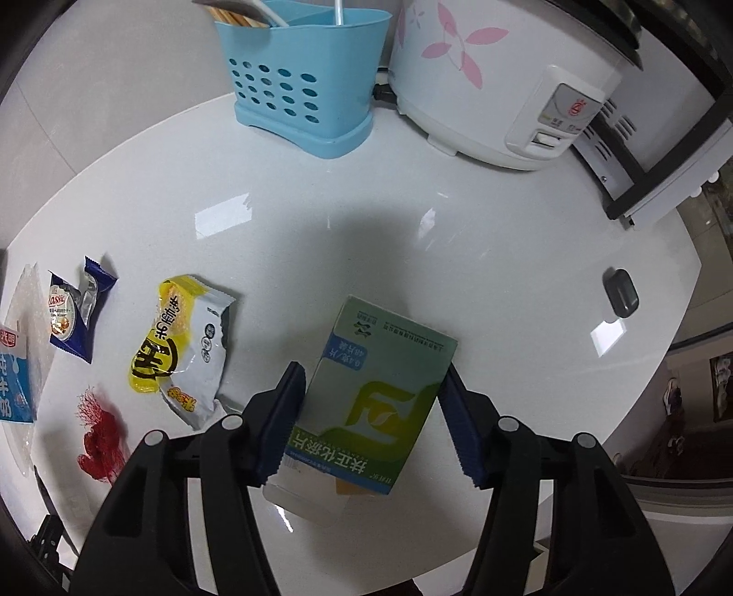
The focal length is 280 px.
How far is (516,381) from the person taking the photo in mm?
195

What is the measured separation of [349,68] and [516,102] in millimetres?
130

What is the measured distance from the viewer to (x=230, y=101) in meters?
0.259

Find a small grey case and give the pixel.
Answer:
(621, 294)

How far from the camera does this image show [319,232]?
21.4 cm

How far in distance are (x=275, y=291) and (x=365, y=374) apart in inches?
4.65

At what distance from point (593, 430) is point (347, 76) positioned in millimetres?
374

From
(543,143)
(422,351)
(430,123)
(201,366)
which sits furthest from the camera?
(430,123)

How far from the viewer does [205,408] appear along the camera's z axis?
0.525ft

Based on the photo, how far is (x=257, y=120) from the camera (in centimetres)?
22.8

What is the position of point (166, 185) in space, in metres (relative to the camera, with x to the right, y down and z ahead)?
(-0.209, -0.114, 0.212)

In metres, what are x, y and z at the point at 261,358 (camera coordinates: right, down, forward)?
(-0.076, 0.040, 0.179)

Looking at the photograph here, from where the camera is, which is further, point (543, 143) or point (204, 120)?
point (204, 120)

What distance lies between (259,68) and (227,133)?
9.9 cm

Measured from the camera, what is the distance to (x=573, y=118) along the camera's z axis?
153 millimetres

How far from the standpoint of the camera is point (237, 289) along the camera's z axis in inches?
7.54

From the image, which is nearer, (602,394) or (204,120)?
(602,394)

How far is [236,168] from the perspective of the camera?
0.740ft
